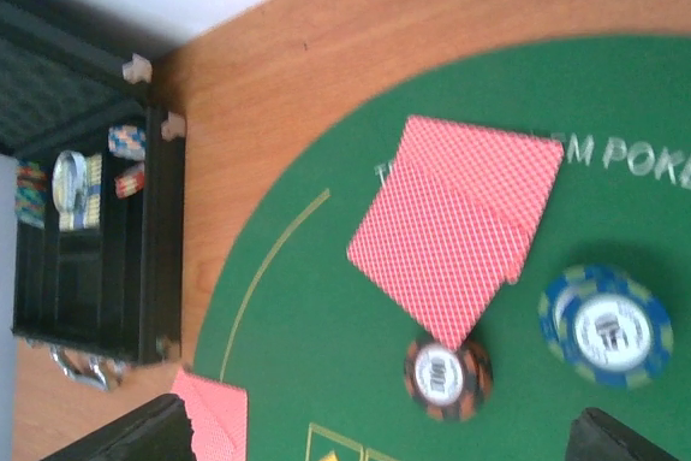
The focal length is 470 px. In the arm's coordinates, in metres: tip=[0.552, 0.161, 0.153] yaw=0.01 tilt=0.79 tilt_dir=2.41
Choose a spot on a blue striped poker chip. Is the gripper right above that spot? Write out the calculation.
Blue striped poker chip: pixel (613, 331)
Where the gripper would land: (560, 358)
Offset right in the picture ~ 0.020 m
Offset up in the picture ~ 0.012 m
Picture right, in the arm's axes = (cos(yaw), sin(yaw)) = (cos(0.01), sin(0.01)) = (1.000, 0.010)
Picture up, in the arm's axes = (-sin(yaw), cos(yaw)) = (-0.010, 1.000)
Move = offset right * picture right + offset up * picture up = 0.020 * (1.000, 0.010) + 0.012 * (-0.010, 1.000) = (0.020, 0.012) m
Goal = tip + move = (0.552, 0.161) + (0.020, 0.012) = (0.572, 0.173) m
Distance to move = sqrt(0.020**2 + 0.012**2) = 0.023 m
Lined up (within 0.02 m)? 0.023 >= 0.02, so no
